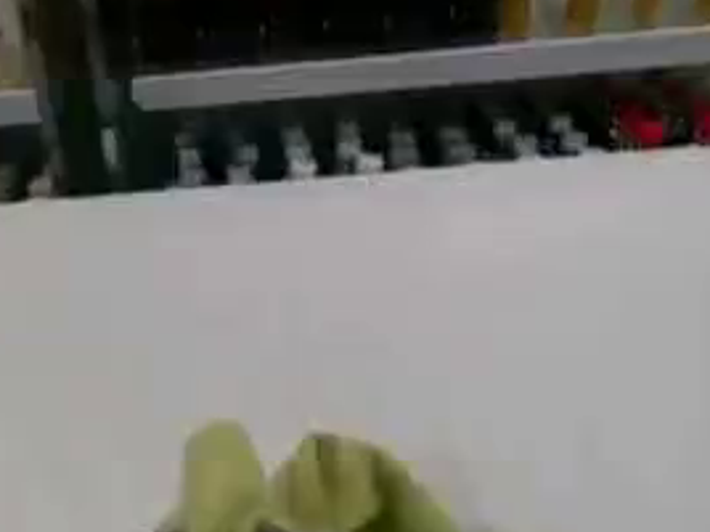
**Compare the spot at (305, 38) with the spot at (454, 231): which one is closer to the camera?**
The spot at (454, 231)

**Quick one: depth of the spot at (311, 480)?**
27.8 cm

**How far apart, point to point, are the spot at (117, 123) and the spot at (454, 231)?**
59.2 cm

**In this picture, how far from the camera is the spot at (443, 70)?**
106.9 cm

